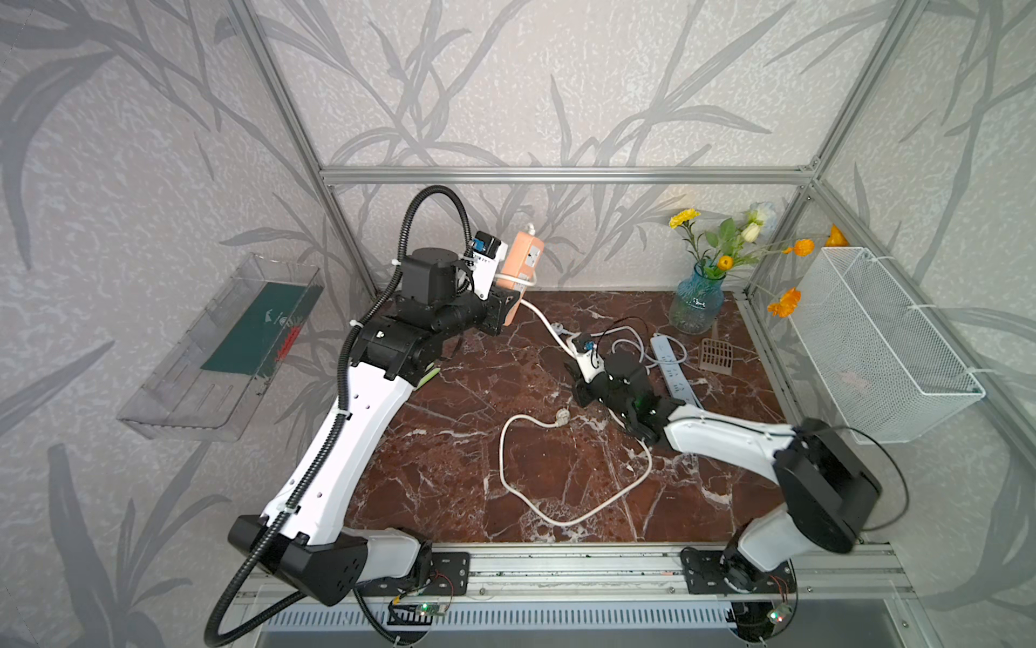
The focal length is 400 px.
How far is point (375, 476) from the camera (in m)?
0.88
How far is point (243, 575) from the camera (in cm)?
35.5
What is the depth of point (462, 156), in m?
0.95
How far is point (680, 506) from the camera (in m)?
0.83
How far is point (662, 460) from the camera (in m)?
0.89
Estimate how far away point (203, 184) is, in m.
0.66
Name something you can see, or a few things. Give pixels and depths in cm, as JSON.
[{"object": "green book in tray", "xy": [258, 342], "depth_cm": 68.1}, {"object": "aluminium frame back bar", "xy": [489, 175], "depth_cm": 136.8}, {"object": "brown slotted plastic scoop", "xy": [716, 355], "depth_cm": 105.1}, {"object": "blue glass vase", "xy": [696, 304], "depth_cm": 104.8}, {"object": "artificial flower bouquet", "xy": [718, 253], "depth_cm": 102.3}]
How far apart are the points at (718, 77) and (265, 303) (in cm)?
103.0
